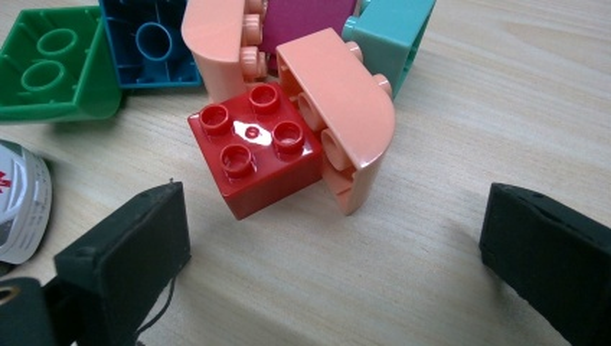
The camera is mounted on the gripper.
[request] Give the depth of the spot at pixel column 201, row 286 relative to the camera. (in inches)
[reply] The spot at pixel column 201, row 286 has a depth from the camera of 3.6 inches.
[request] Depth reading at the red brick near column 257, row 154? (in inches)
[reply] By my estimate, the red brick near column 257, row 154 is 3.6 inches from the camera.
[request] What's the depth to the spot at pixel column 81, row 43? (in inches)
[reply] In this image, the depth of the spot at pixel column 81, row 43 is roughly 4.4 inches.
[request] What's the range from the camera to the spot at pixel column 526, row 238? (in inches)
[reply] The z-distance from the camera to the spot at pixel column 526, row 238 is 2.7 inches.
